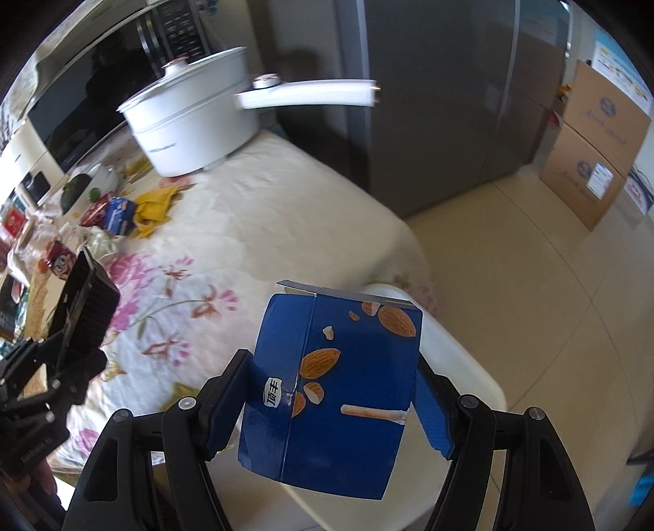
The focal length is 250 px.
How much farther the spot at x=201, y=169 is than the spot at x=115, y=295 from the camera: 9.2 in.
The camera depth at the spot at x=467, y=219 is 24.1 in.
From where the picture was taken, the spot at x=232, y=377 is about 3.4 in away.
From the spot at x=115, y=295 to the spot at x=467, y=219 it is 29.5 in.
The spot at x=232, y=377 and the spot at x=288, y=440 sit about 1.4 in from each other.
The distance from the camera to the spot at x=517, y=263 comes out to 21.1 in.
